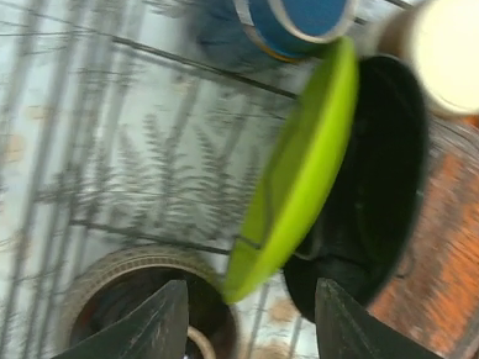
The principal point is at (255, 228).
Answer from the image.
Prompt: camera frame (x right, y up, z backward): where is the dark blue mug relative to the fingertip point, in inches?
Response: (0.4, 4.7, -2.7)

